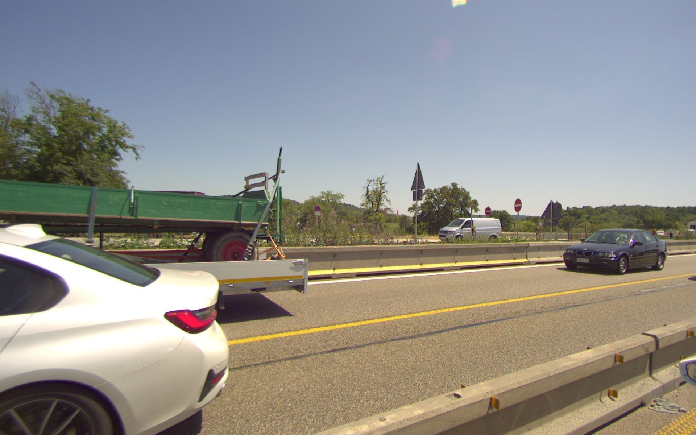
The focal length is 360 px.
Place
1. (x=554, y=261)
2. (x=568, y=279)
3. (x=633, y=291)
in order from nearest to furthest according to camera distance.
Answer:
(x=633, y=291) → (x=568, y=279) → (x=554, y=261)

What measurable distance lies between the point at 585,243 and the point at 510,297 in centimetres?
688

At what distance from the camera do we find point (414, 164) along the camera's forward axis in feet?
46.4

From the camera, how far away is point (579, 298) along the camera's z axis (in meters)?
7.17

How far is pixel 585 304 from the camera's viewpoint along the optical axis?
6.67 m

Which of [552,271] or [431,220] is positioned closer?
[552,271]

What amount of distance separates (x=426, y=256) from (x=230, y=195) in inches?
285

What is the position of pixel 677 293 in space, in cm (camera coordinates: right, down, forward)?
(715, 155, 781)

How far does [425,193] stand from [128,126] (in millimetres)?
55489

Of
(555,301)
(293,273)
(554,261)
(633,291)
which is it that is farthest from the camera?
(554,261)

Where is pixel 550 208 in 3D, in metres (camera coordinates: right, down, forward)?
(11.88, -0.64, 21.18)

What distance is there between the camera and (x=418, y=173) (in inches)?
559

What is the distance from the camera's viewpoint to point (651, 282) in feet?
30.3

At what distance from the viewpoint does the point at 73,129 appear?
114 feet

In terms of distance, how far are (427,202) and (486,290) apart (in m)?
72.8

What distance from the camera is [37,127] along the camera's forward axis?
34301mm

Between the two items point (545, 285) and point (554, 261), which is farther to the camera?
point (554, 261)

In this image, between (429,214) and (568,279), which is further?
(429,214)

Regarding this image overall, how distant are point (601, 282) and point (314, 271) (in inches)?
308

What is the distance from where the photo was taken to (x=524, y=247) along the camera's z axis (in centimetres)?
1366

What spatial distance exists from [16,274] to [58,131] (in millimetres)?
40516

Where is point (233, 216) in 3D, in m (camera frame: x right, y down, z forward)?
(-1.79, -0.05, 5.45)

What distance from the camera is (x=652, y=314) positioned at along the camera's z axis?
234 inches
